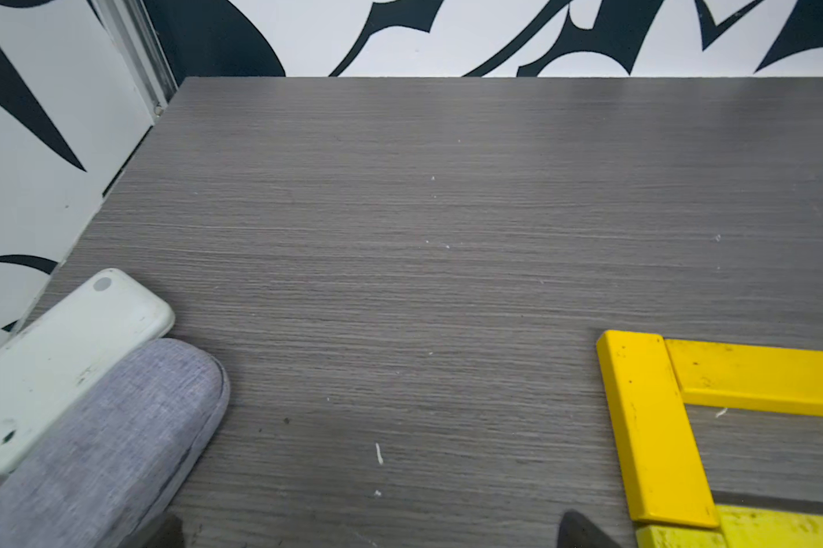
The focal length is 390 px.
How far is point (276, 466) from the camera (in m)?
0.20
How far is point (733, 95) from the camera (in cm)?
38.5
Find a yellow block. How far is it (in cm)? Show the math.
Pixel: (668, 494)
Edges: (616, 441), (688, 421)
Apparent size = √((688 − 616)² + (441 − 421)²) = 75 px
Real size ≈ 3.5 cm
Distance from the camera = focal length × real size / apparent size = 390 × 3.5 / 75 = 18.2 cm
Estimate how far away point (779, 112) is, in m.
0.36
